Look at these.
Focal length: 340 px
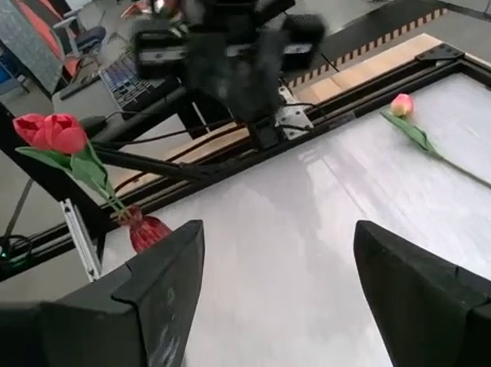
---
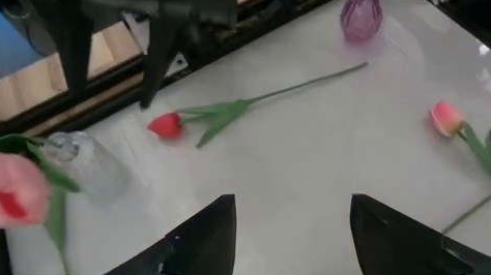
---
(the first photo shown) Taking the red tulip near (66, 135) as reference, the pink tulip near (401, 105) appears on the right side in the photo.
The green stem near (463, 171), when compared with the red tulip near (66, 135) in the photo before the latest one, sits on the right.
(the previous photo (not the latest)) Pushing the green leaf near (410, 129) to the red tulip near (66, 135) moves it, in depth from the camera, closer
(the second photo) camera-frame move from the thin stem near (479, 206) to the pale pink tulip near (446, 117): 2.3 cm to the left, 10.7 cm up and 2.7 cm forward
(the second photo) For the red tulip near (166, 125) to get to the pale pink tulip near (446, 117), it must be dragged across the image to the right.
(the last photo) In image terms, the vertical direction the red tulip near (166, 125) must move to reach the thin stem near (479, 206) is down.
